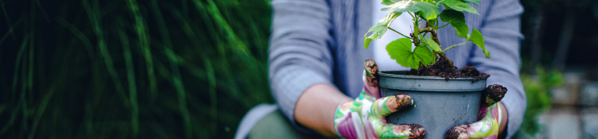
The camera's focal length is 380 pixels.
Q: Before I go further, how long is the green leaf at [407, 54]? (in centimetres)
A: 6.5 centimeters.
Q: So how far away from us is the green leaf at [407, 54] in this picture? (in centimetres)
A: 51.7 centimeters.
